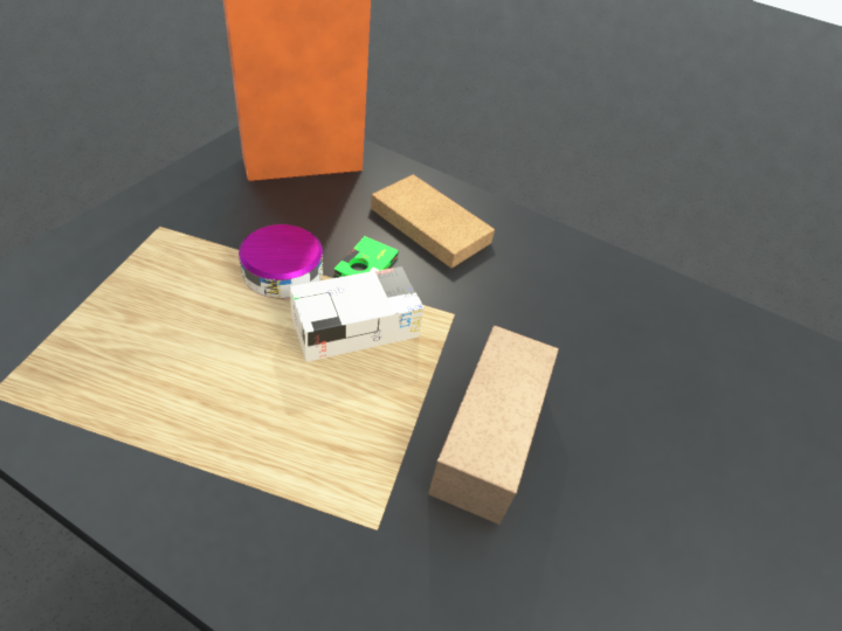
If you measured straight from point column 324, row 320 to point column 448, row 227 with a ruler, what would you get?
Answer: 21.9cm
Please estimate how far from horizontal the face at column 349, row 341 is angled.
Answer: 90°
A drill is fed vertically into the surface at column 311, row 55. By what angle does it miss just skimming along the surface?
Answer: 0°
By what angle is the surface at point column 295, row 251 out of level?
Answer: 0°
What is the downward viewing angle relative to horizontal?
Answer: 47°
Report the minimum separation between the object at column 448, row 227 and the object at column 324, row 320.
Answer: 7.7cm
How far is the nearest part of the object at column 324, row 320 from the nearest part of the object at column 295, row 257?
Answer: 2.3cm
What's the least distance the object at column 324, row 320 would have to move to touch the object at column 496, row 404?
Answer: 6.9cm
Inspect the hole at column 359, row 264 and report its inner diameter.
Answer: 2.2cm
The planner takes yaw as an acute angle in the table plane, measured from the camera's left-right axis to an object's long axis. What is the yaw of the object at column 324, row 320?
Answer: 21°
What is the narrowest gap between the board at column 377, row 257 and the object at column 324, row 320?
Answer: 1.7cm
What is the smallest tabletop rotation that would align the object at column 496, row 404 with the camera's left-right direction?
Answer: 69°
